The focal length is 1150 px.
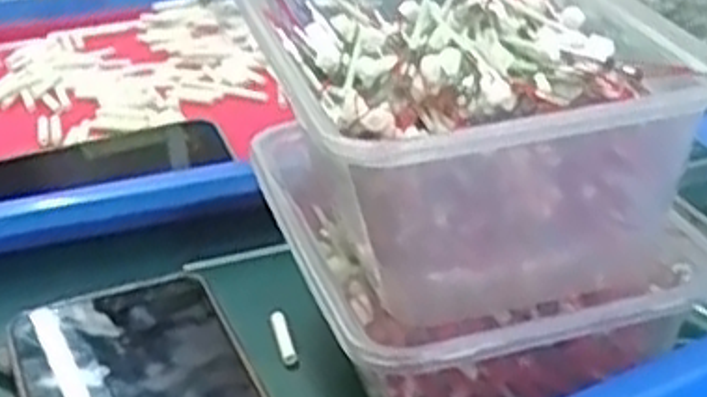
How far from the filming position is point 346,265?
1.234ft

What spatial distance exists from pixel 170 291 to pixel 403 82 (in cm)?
15.3

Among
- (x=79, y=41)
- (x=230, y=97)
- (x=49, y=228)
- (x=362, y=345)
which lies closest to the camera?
(x=362, y=345)

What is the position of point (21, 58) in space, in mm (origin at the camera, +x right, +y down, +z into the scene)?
(-203, -86, 714)

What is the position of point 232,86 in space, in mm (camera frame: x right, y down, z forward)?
(-69, -63, 657)

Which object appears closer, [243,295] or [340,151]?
[340,151]

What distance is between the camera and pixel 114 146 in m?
0.603

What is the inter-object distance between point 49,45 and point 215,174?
261 millimetres

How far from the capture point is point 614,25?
38.7cm

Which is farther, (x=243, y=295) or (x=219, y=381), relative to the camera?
(x=243, y=295)

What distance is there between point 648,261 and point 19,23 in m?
0.513

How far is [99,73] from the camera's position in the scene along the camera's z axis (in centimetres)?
69.8

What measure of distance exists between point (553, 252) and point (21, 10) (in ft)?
1.719

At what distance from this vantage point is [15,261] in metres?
0.506

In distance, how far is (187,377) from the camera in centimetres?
39.5

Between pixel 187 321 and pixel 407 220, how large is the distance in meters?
0.119

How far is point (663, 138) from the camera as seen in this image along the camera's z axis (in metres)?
0.332

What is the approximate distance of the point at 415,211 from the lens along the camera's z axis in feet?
1.143

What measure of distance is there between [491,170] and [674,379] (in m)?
0.080

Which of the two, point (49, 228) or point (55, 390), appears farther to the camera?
point (49, 228)

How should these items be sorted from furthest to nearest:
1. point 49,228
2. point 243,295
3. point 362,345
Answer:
1. point 49,228
2. point 243,295
3. point 362,345

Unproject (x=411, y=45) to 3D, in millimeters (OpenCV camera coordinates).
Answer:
(18, -48, 364)

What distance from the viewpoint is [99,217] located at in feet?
1.643
